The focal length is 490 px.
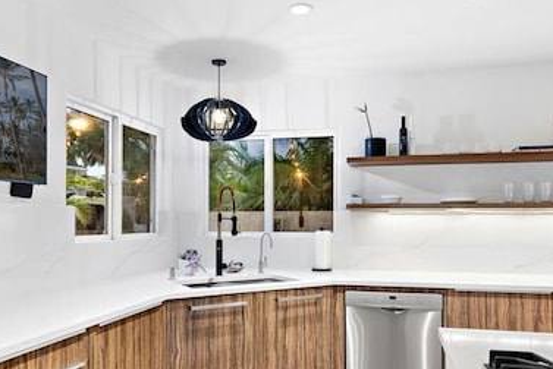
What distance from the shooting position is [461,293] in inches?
119

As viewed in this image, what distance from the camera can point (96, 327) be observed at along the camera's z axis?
1.95m

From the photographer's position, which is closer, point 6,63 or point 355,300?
point 6,63

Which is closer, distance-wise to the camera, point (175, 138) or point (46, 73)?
point (46, 73)

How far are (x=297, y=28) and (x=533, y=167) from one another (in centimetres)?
205

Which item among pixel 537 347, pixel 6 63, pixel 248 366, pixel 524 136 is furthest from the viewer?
pixel 524 136

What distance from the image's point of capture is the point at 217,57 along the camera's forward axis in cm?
348

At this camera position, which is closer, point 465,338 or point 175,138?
point 465,338

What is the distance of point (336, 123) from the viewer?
4.00 meters

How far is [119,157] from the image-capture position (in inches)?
134

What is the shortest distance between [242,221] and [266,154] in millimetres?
594

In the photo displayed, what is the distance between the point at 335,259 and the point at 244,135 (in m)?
1.36

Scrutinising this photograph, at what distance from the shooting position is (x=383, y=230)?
386cm

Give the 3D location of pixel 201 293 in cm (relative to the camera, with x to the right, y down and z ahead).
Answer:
(-41, 60, 267)

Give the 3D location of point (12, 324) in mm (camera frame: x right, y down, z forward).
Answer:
(-971, 517, 1780)

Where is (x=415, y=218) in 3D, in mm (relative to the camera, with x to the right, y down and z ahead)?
(1083, 273, 3816)

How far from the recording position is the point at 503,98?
148 inches

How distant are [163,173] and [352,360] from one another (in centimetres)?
206

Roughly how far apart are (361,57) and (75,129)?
78.2 inches

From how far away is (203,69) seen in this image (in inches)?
147

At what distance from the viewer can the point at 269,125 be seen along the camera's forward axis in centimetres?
410

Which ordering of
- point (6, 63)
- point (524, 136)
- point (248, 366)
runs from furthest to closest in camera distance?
point (524, 136), point (248, 366), point (6, 63)

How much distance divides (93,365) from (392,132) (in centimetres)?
282
